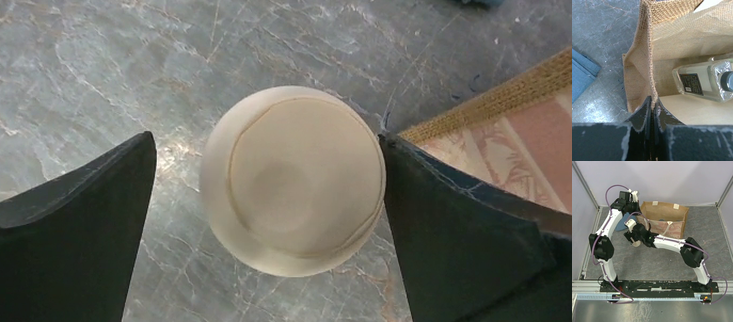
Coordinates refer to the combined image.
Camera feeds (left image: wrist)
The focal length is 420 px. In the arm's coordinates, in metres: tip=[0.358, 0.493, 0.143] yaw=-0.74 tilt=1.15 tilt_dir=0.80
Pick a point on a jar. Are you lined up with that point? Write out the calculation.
Jar: at (291, 181)
Going straight down, the gripper lands at: (264, 146)
Error right in the image ≈ 0.006 m
Error up in the image ≈ -0.014 m
Image right, in the arm's axes = (cos(yaw), sin(yaw)) = (cos(-0.74), sin(-0.74)) = (0.738, -0.674)
Image up, in the arm's axes = (-sin(yaw), cos(yaw)) = (0.674, 0.738)
Move = error right · image right + error up · image up = 0.006 · (0.738, -0.674) + (-0.014) · (0.674, 0.738) = (-0.005, -0.014) m
Goal = tip + move = (0.358, 0.493) + (-0.005, -0.014) = (0.353, 0.479) m
Distance to move = √((-0.005)² + (-0.014)²) = 0.015 m
Lined up (within 0.02 m)? 0.015 < 0.02, so yes
